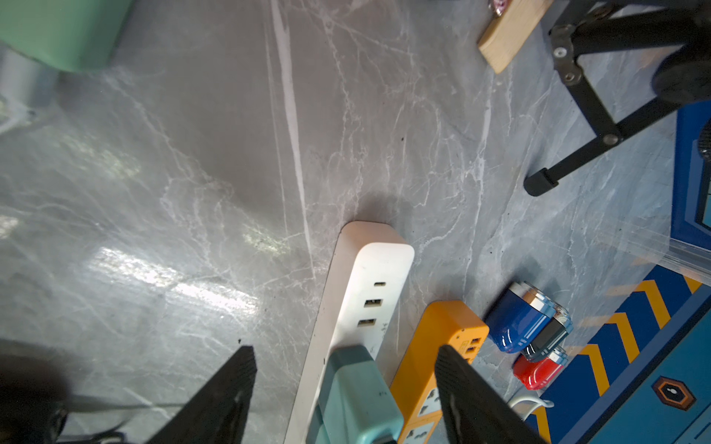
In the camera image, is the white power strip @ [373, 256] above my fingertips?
yes
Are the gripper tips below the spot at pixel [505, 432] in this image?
no
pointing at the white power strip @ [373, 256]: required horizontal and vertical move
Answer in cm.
1.4 cm to the right, 0.9 cm up
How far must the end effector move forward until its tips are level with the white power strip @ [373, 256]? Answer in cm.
5.0 cm
